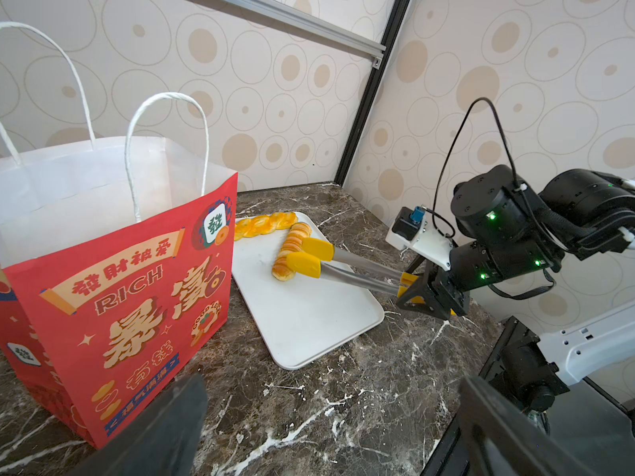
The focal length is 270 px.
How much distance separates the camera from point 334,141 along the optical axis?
37.76 inches

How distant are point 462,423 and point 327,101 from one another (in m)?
0.88

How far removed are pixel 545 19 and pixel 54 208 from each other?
91.4 cm

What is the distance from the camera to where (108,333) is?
251mm

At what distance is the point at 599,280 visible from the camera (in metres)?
0.58

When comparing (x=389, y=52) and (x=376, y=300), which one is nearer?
(x=376, y=300)

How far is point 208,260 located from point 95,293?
0.11m

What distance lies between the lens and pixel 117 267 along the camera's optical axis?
0.22 metres

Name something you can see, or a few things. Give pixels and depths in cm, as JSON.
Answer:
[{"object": "twisted stick", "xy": [264, 224], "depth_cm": 65.4}, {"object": "ridged stick", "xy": [289, 247], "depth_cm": 58.0}, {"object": "white tray", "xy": [316, 321], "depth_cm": 52.6}, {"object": "red paper bag", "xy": [118, 267], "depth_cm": 22.5}]

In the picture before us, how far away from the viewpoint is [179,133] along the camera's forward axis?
64.1cm

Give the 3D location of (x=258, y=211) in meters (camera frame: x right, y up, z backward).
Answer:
(-0.161, 0.068, -0.748)

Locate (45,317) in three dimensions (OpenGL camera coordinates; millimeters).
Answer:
(-191, -52, -198)

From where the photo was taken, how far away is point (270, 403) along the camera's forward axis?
1.310 ft

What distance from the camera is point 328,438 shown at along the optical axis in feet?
1.27

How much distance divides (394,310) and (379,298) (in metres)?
0.04

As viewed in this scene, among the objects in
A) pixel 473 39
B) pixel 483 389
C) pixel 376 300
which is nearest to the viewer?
pixel 483 389

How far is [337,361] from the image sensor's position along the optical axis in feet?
1.57

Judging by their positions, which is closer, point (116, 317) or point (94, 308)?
point (94, 308)
